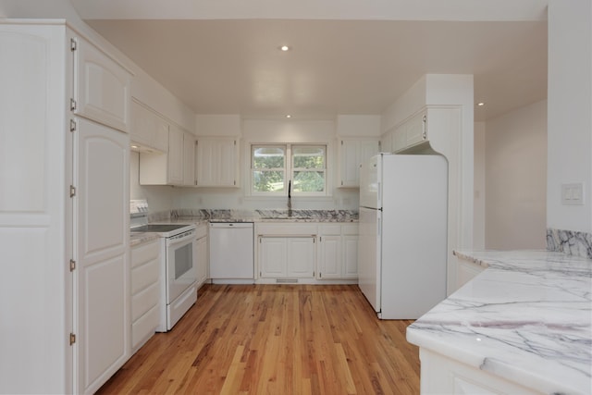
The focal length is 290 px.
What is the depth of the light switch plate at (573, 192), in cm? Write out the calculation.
Endpoints: (561, 193), (583, 193)
Physical span: about 12.9 cm
Span in the image = 583 - 561 = 22 px
Distance = focal length * physical span / span in the image = 290 * 12.9 / 22 = 170.0 cm
